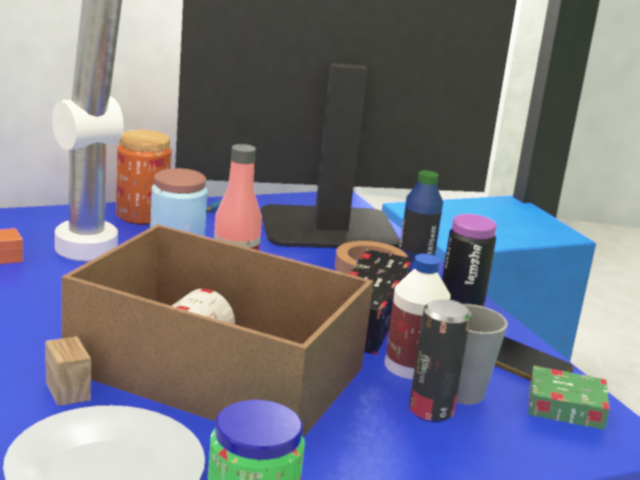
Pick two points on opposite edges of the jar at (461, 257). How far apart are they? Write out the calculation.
Actual size ~ 6.3 cm
Opposite edges: (445, 255), (491, 263)
Apparent size = sqrt((491 - 445)**2 + (263 - 255)**2) = 47 px
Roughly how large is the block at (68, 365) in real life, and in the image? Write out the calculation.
Actual size ~ 7.2 cm
Opposite edges: (68, 338), (68, 403)
Apparent size = 403 - 338 = 65 px
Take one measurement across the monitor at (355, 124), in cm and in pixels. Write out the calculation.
Actual size ~ 51.7 cm
Opposite edges: (177, 124), (495, 124)
Apparent size = 495 - 177 = 318 px
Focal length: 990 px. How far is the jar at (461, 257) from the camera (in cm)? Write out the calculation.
Depth = focal length * actual size / apparent size = 990 * 6.3 / 47 = 132.7 cm
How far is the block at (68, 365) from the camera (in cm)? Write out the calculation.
Depth = focal length * actual size / apparent size = 990 * 7.2 / 65 = 109.7 cm
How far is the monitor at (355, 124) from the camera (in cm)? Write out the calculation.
Depth = focal length * actual size / apparent size = 990 * 51.7 / 318 = 161.0 cm
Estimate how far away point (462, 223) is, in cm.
135.1
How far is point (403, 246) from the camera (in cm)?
155.6
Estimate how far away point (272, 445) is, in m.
0.88
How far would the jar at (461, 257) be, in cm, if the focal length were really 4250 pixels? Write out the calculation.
Depth = focal length * actual size / apparent size = 4250 * 6.3 / 47 = 569.7 cm
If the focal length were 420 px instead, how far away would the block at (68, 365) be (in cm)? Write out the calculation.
Depth = focal length * actual size / apparent size = 420 * 7.2 / 65 = 46.5 cm
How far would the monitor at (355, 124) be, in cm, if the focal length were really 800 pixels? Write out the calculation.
Depth = focal length * actual size / apparent size = 800 * 51.7 / 318 = 130.1 cm
